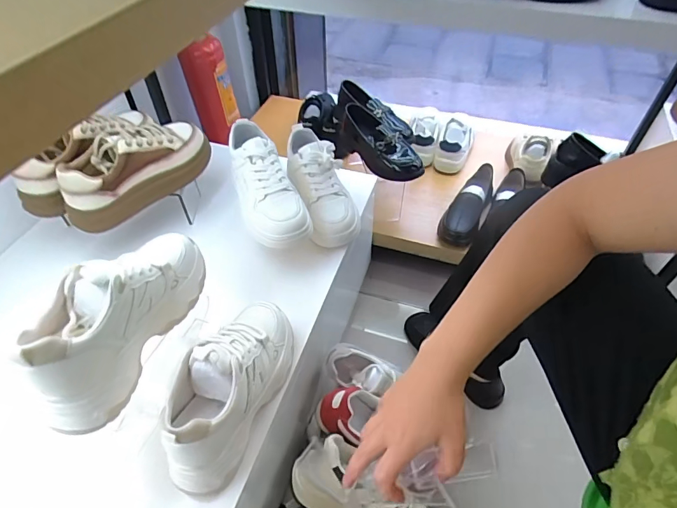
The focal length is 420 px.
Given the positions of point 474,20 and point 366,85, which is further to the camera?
point 366,85

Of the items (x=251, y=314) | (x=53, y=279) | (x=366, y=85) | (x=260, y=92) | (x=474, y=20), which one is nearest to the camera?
(x=251, y=314)

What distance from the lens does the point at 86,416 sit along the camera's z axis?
0.40m

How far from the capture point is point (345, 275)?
980mm

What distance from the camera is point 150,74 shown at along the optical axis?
0.89 metres

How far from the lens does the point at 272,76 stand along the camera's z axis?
57.61 inches

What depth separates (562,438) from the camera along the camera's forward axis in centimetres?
77.4

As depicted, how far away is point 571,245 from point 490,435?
0.55m

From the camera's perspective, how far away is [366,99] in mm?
1013

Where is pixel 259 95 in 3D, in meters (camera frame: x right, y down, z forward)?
(-0.273, -0.550, 1.466)

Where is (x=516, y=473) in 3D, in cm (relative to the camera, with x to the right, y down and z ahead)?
(32.3, 39.8, 76.2)

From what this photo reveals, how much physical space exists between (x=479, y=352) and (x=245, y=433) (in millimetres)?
289

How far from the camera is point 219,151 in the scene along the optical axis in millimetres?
891

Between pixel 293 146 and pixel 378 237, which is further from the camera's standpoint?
pixel 378 237

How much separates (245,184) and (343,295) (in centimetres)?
41.2

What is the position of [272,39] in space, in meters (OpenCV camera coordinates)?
(-0.206, -0.671, 1.317)

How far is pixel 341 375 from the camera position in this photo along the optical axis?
0.72 m

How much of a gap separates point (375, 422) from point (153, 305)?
26.6cm

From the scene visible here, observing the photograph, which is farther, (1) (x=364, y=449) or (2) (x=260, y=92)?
(2) (x=260, y=92)

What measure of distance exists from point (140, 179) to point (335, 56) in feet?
6.28

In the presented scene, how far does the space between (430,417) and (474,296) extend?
12.1cm

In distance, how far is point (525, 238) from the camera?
393 mm

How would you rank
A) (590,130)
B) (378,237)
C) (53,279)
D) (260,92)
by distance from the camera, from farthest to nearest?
(590,130)
(260,92)
(378,237)
(53,279)
